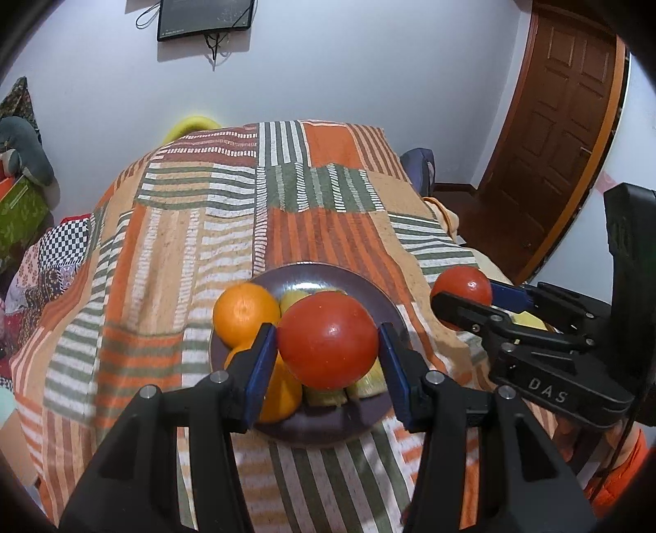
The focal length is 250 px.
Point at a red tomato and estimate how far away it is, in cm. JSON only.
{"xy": [326, 333], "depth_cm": 10.3}
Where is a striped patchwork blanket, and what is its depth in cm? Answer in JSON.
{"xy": [212, 210], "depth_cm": 33.9}
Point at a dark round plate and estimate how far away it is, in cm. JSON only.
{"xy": [310, 426], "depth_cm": 18.3}
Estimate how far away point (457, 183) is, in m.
1.90
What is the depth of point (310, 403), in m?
0.18
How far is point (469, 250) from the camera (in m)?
0.39
